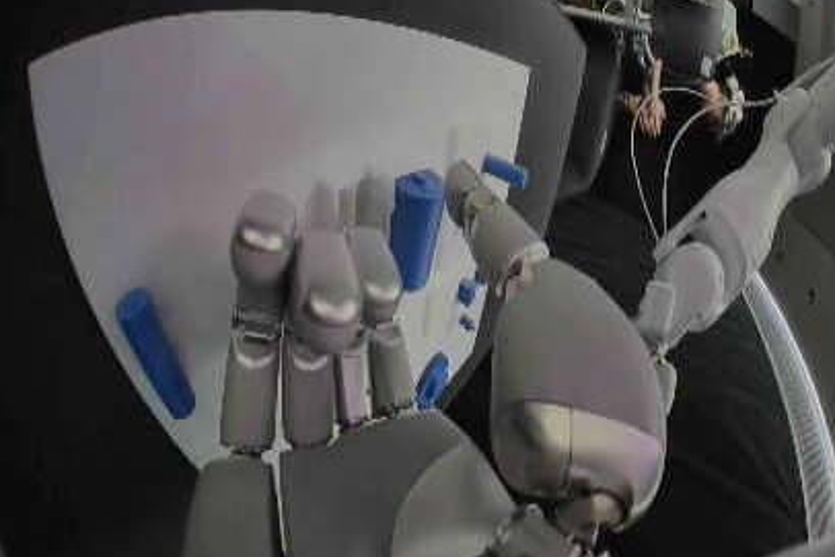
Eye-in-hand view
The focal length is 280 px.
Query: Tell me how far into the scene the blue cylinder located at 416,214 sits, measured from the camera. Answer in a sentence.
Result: The z-distance from the camera to the blue cylinder located at 416,214 is 6.0 in.
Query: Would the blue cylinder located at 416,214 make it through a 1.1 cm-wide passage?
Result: no
